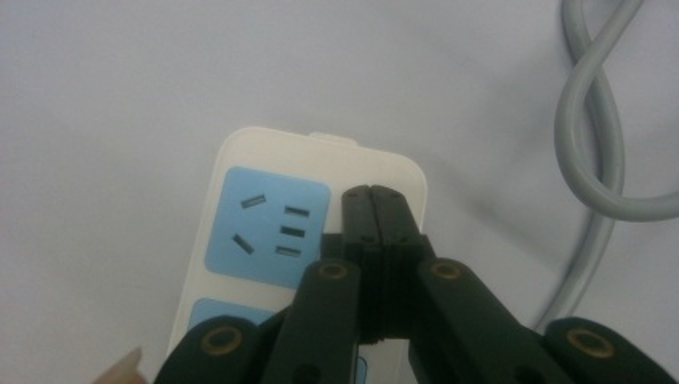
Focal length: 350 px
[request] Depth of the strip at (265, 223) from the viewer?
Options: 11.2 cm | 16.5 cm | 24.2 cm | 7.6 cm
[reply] 11.2 cm
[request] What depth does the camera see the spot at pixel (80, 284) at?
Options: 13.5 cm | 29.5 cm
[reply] 13.5 cm
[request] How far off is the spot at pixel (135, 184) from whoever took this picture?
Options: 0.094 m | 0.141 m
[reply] 0.141 m
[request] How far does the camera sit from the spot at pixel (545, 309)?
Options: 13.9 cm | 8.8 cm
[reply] 13.9 cm
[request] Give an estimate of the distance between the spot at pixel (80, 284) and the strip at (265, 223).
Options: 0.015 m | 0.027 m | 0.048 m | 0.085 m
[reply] 0.085 m
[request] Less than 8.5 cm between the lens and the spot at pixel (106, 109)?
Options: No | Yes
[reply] No
